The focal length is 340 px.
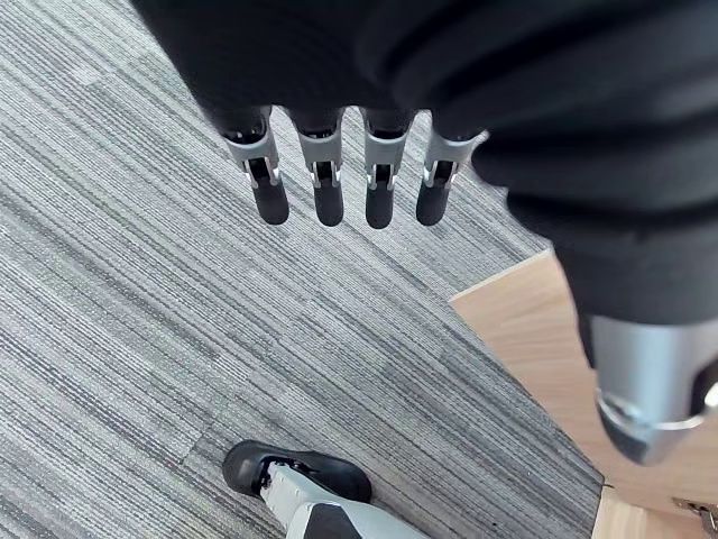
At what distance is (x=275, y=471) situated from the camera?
0.39 m

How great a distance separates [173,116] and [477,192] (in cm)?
57.9

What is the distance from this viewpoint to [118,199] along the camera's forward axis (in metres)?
0.49

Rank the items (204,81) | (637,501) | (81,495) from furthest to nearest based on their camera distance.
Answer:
(637,501) > (81,495) > (204,81)

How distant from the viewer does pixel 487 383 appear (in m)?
0.58

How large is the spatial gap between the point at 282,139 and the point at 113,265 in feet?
1.09

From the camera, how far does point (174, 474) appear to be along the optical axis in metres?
0.41

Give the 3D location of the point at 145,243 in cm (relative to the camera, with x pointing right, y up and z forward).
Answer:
(-31.6, 5.1, 48.3)

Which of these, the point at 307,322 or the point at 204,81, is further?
the point at 307,322

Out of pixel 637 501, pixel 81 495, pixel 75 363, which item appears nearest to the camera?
pixel 81 495

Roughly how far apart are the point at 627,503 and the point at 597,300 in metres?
0.72

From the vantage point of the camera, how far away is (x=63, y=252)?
448mm

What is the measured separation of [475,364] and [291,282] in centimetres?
34.1

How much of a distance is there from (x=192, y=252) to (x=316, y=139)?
0.44 meters

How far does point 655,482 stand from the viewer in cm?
46.4

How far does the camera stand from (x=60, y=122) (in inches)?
19.51

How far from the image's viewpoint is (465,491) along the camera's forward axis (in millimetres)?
514

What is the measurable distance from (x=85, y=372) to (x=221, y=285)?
18.6cm

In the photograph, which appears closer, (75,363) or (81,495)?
(81,495)

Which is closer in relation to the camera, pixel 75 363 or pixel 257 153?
pixel 257 153

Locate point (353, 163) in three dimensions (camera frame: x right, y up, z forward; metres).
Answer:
(-0.028, 0.219, 0.645)

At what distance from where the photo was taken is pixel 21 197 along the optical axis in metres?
0.45

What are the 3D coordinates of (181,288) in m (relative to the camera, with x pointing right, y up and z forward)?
(-0.264, -0.013, 0.480)
